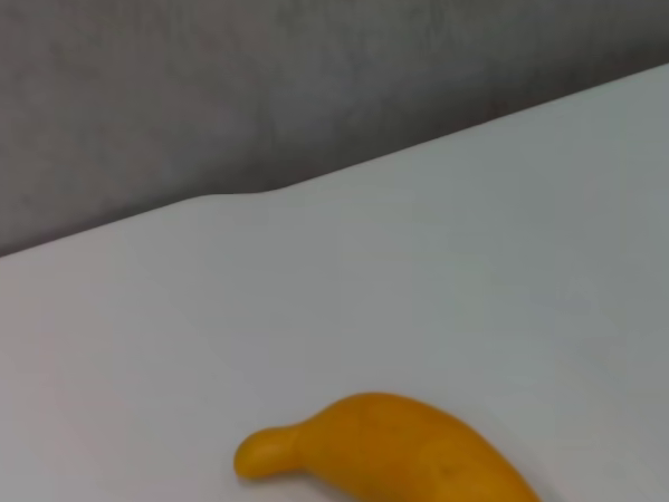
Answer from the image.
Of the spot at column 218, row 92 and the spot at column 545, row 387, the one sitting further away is the spot at column 218, row 92.
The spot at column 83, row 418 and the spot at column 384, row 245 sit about 17.1 cm from each other.
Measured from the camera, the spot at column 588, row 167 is 39.7 cm away.
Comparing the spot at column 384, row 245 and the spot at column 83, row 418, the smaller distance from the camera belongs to the spot at column 83, row 418.
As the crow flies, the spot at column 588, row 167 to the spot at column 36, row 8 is 31.1 cm.
